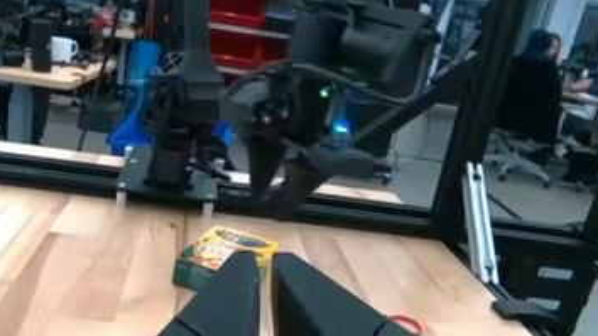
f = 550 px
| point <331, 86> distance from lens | 0.492 metres |
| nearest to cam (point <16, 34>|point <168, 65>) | point <168, 65> |
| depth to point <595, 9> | 4.453 metres |
